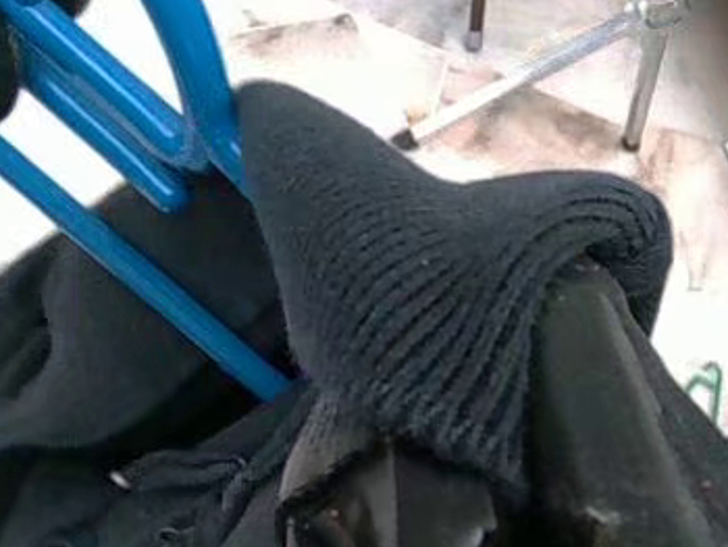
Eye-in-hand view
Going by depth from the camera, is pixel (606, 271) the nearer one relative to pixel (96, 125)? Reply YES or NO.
YES.
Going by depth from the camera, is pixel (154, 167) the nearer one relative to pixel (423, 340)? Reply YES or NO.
NO.
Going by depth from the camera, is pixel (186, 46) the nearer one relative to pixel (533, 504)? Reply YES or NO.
NO.
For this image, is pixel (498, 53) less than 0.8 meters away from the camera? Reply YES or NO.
NO.
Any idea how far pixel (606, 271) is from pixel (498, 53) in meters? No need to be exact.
1.27
